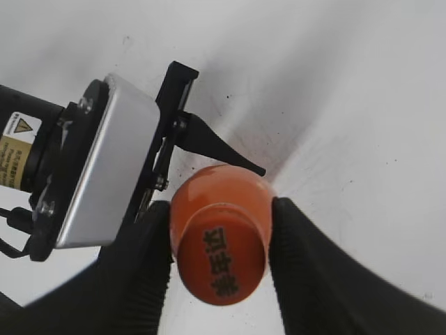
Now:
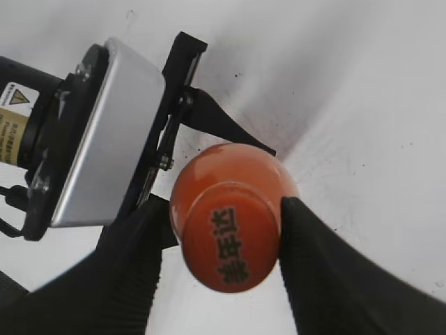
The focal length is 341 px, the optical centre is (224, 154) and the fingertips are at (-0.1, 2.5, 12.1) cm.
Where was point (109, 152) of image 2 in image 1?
[109, 177]
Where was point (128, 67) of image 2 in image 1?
[126, 100]
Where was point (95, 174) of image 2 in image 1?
[96, 198]
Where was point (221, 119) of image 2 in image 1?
[213, 142]
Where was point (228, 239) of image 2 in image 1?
[219, 256]
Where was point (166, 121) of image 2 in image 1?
[161, 143]
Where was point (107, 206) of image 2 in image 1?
[107, 228]
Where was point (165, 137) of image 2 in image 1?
[160, 158]
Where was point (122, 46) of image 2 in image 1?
[121, 81]
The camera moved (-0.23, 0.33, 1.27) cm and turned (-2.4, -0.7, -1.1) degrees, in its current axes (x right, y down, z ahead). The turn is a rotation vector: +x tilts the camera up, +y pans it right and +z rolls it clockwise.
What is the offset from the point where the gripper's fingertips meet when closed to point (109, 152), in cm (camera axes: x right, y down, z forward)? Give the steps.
Match in image 1: (109, 177)
Lens distortion: small
Without the rotation = (109, 177) rotated by (2.4, 0.7, 1.1) degrees = (114, 160)
Parallax in y = 160 - 152 = 8 px, too small to triangulate
Estimated depth ≈ 12.5 cm
Right of the camera = (x - centre x) * depth / focal length = (109 - 224) * 12.5 / 341 = -4.2 cm
Down from the camera = (y - centre y) * depth / focal length = (152 - 154) * 12.5 / 341 = -0.1 cm
From the fingertips = (right, down, depth) - fingertips = (-4.2, -0.1, 12.5) - (-0.1, 2.5, 12.1) = (-4.1, -2.6, 0.4) cm
Between the fingers? no
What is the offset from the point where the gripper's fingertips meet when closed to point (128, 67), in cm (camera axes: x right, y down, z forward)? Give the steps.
Match in image 1: (126, 100)
Lens distortion: small
Without the rotation = (126, 100) rotated by (2.4, 0.7, 1.1) degrees = (131, 84)
Parallax in y = 84 - 67 = 17 px
Pixels from centre = 84 - 154 = -70 px
Depth = (focal length * move down - pixels from centre * move ahead) / parallax = (341 * 0.33 - (-70) * 1.27) / 17 = (112.53 - (-88.9)) / 17 = 201.43 / 17 = 11.8 cm
Right of the camera = (x - centre x) * depth / focal length = (128 - 224) * 11.8 / 341 = -3.3 cm
Down from the camera = (y - centre y) * depth / focal length = (67 - 154) * 11.8 / 341 = -3.0 cm
From the fingertips = (right, down, depth) - fingertips = (-3.3, -3.0, 11.8) - (-0.1, 2.5, 12.1) = (-3.2, -5.5, -0.3) cm
Between the fingers? no
